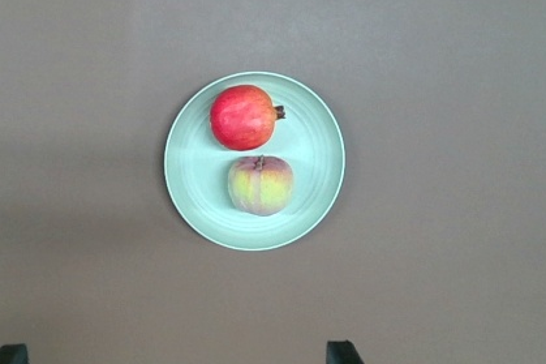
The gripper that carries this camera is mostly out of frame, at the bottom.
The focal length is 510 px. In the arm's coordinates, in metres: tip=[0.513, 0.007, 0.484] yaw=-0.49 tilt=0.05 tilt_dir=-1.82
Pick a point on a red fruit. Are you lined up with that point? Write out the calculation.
Red fruit: at (244, 114)
Going straight down, the gripper lands at: (194, 154)
Gap right in the picture ≈ 0.055 m
Gap up in the picture ≈ 0.053 m
Picture right, in the arm's axes = (cos(yaw), sin(yaw)) = (cos(-0.49), sin(-0.49)) = (0.882, -0.471)
Picture up, in the arm's axes = (-sin(yaw), cos(yaw)) = (0.471, 0.882)
Move = gap right × picture right + gap up × picture up = 0.055 × (0.882, -0.471) + 0.053 × (0.471, 0.882) = (0.073, 0.021) m
New position = tip + move = (0.513, 0.007) + (0.073, 0.021) = (0.586, 0.028) m
Distance to move = √(0.073² + 0.021²) = 0.076 m
Lined up (within 0.02 m)? 0.076 ≥ 0.02, so no
